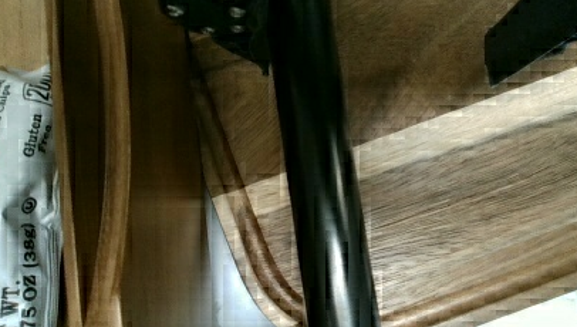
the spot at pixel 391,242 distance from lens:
19.5 cm.
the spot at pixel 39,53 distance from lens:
21.4 cm.
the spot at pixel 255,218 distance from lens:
19.9 cm.
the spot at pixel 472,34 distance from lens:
20.1 cm.
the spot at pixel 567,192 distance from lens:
19.4 cm.
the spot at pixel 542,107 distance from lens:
19.7 cm.
